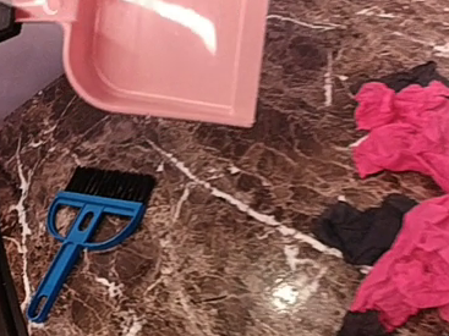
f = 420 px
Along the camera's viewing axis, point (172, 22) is 10 inches out.
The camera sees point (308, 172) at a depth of 12 inches.
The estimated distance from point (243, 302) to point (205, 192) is 4 inches.
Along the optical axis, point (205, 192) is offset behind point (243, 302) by 3 inches.
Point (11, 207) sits 16 inches from the camera.
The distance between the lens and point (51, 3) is 10 inches.
